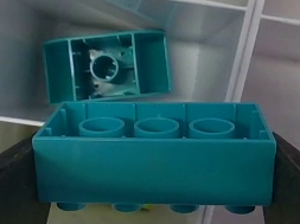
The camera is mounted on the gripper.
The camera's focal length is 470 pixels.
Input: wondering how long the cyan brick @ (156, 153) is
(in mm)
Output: 64 mm.
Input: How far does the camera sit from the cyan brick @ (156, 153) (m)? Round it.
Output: 0.12 m.
